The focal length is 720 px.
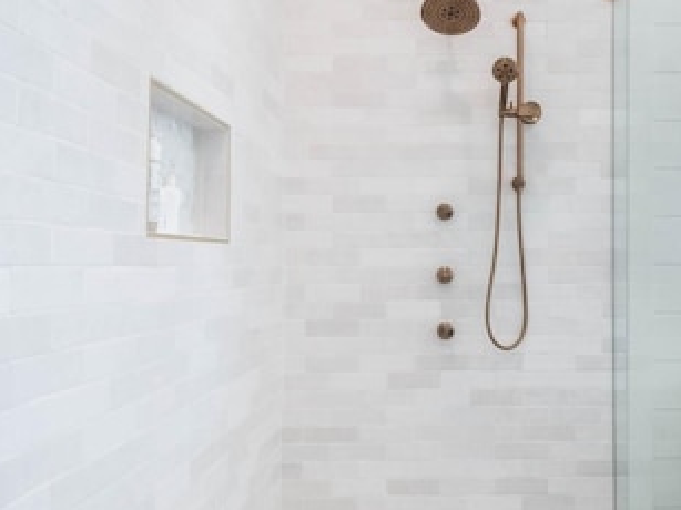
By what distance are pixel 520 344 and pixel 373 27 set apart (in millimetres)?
1196

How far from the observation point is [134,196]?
1360 millimetres

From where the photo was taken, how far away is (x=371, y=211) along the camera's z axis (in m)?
2.48

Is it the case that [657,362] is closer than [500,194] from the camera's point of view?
Yes

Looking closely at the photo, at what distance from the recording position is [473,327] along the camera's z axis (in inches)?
95.8

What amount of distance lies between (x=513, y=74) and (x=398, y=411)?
1.20 m

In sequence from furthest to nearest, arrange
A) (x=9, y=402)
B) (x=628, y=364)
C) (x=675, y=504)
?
(x=628, y=364) > (x=675, y=504) > (x=9, y=402)

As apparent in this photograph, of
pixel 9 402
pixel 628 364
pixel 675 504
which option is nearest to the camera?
pixel 9 402

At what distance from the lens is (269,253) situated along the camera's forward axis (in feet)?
7.63

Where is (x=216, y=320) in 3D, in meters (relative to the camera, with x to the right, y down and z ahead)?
(-0.29, 0.16, 1.81)

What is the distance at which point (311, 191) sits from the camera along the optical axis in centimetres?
251

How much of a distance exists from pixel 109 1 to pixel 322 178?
1297 millimetres

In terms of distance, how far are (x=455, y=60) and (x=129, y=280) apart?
152 centimetres

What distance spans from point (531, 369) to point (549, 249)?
1.36ft

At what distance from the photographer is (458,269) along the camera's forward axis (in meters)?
2.44

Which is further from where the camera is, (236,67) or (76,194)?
(236,67)

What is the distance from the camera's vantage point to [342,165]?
2494 mm

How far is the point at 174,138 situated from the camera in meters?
1.71

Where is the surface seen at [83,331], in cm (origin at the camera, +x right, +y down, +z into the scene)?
(-38, 12, 117)

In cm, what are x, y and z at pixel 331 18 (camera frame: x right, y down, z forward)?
(-2, -81, 250)

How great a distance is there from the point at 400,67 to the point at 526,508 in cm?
157

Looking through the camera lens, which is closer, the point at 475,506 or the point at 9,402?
the point at 9,402

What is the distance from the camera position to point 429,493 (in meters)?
2.44
